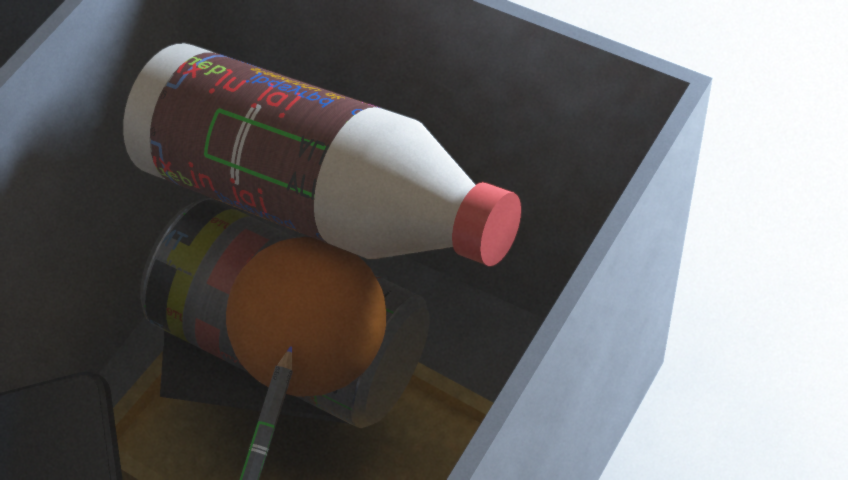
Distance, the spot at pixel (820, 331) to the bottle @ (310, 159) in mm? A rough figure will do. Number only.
330
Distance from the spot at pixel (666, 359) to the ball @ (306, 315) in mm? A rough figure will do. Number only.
256
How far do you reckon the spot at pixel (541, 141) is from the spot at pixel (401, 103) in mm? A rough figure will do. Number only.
75
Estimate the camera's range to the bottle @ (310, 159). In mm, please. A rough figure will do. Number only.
610
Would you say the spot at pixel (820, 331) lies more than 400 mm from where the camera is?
yes
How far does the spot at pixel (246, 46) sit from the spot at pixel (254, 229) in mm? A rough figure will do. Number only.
107
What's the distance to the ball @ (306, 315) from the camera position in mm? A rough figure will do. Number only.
615
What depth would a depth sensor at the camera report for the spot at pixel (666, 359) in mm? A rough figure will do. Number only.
802
